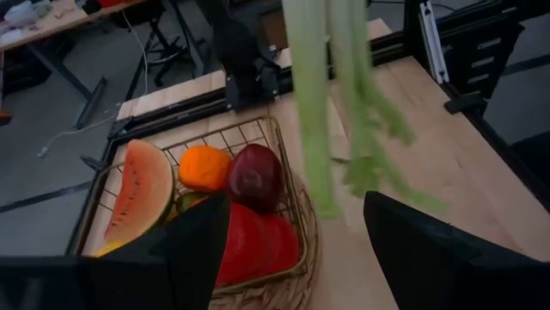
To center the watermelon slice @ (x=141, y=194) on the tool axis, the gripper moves 18 cm to the left and 11 cm down.
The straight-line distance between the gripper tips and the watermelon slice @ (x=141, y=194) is 31 cm.
